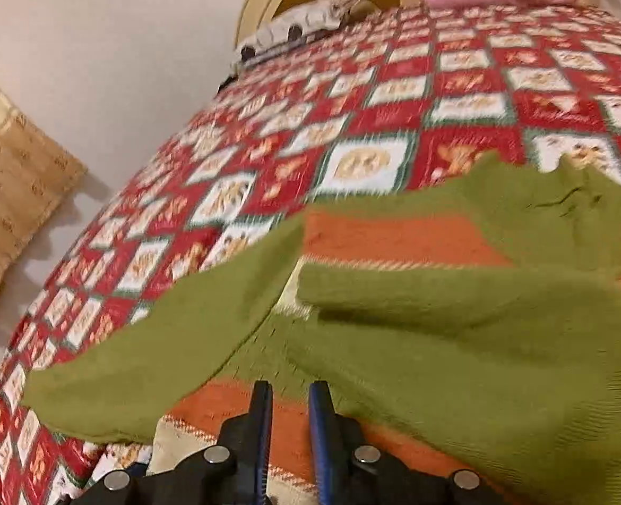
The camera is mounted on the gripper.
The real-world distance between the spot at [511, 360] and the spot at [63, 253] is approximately 72 in.
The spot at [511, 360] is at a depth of 5 in.
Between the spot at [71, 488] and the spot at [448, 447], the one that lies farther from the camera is the spot at [71, 488].
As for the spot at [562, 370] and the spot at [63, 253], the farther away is the spot at [63, 253].
